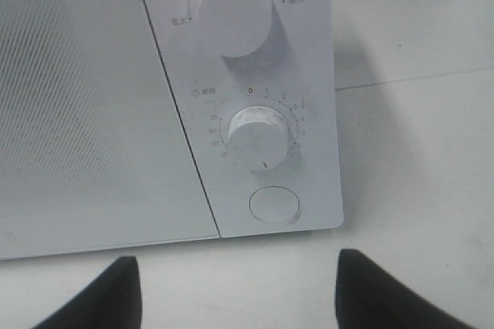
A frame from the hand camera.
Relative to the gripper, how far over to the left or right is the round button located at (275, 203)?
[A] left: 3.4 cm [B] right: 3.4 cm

B

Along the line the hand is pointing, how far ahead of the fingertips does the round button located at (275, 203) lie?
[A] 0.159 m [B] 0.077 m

A

